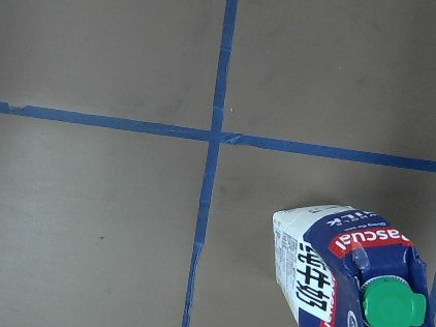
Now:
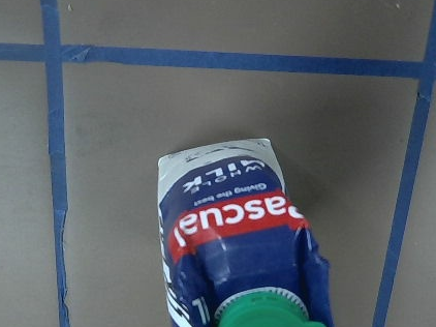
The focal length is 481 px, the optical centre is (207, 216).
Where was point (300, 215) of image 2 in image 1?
[407, 239]
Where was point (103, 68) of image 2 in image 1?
[246, 149]
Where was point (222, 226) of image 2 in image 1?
[365, 241]
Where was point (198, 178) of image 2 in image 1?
[337, 219]
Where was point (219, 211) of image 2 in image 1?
[362, 234]
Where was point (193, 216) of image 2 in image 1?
[348, 235]
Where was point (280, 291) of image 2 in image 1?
[398, 278]
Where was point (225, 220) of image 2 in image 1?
[366, 239]
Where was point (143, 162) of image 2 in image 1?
[262, 215]
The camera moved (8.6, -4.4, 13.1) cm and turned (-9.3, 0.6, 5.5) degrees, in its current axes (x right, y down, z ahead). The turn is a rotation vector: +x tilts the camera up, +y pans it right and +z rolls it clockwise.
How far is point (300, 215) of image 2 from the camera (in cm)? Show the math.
Match in image 1: (407, 239)
Lens distortion: small
Corrected for the turn = (407, 239) rotated by (9.3, -0.6, -5.5) degrees = (400, 142)
Disparity in x = 400 − 300 = 100 px
Pixels from centre = 400 − 207 = 193 px
Depth = (focal length × move right − pixels from centre × move ahead) ÷ disparity = (481 × 8.6 − 193 × 13.1) ÷ 100 = (4136.6 − 2528.3) ÷ 100 = 1608.3 ÷ 100 = 16.1 cm
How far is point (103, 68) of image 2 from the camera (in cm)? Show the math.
Match in image 1: (246, 149)
Lens distortion: small
Corrected for the turn = (246, 149) rotated by (9.3, -0.6, -5.5) degrees = (232, 64)
Disparity in x = 232 − 103 = 129 px
Pixels from centre = 232 − 207 = 25 px
Depth = (focal length × move right − pixels from centre × move ahead) ÷ disparity = (481 × 8.6 − 25 × 13.1) ÷ 129 = (4136.6 − 327.5) ÷ 129 = 3809.1 ÷ 129 = 29.5 cm
